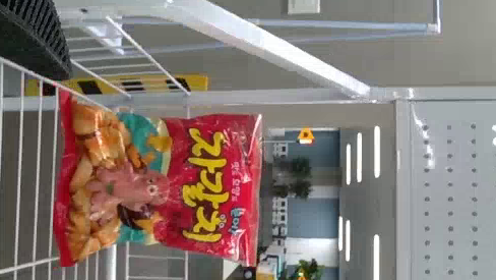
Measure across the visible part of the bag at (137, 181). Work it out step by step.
Actual size ≈ 21.5 cm
Edge pixels: (59, 178), (258, 188)
Size in pixels = √((258 - 59)² + (188 - 178)²) = 199 px
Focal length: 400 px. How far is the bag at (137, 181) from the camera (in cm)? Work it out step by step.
Depth = focal length × actual size / size in pixels = 400 × 21.5 / 199 = 43.2 cm
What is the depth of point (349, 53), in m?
1.45
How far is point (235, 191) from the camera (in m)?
0.44
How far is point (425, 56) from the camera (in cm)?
140.3
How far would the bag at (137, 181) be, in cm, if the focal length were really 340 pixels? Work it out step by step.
Depth = focal length × actual size / size in pixels = 340 × 21.5 / 199 = 36.7 cm
